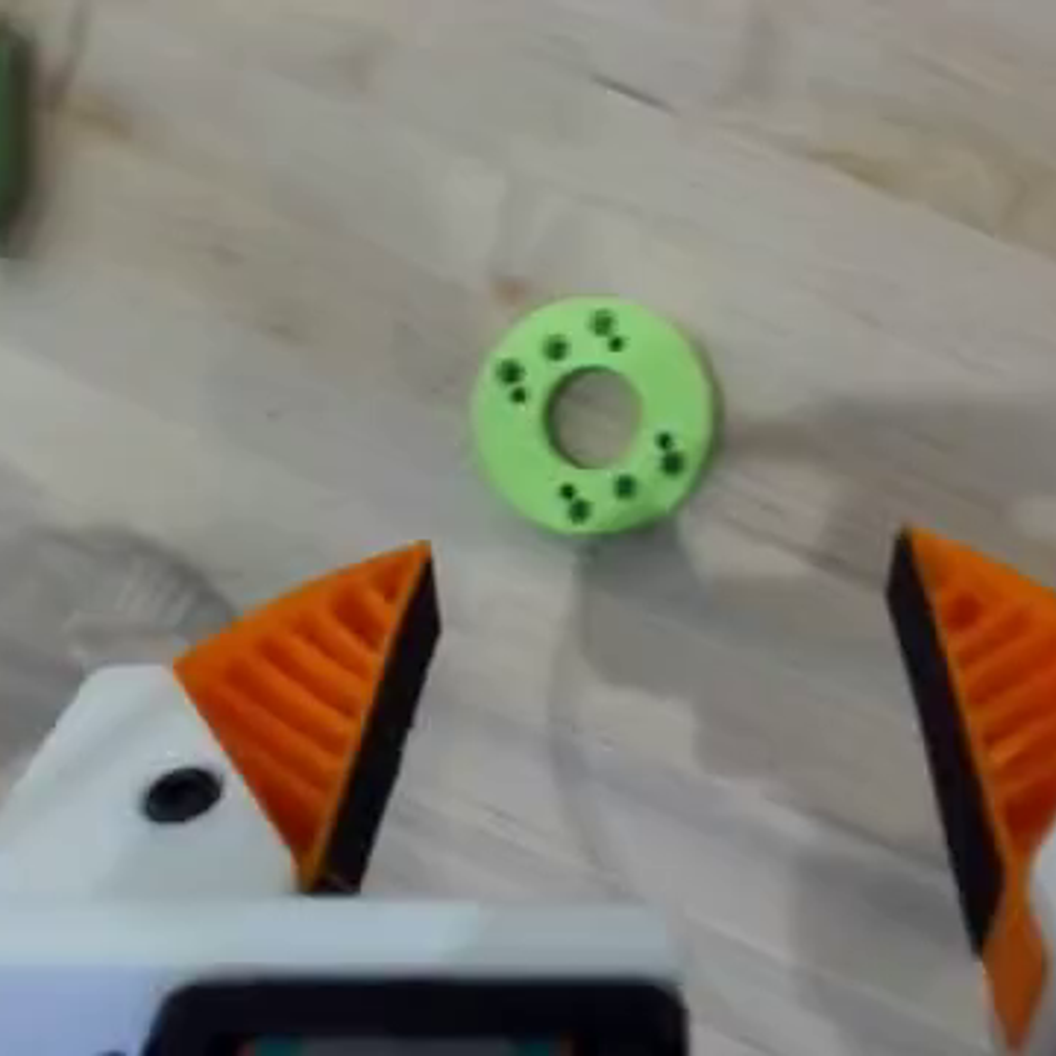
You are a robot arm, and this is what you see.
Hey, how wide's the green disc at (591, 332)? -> 8.9 cm
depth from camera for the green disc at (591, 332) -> 39.0 cm
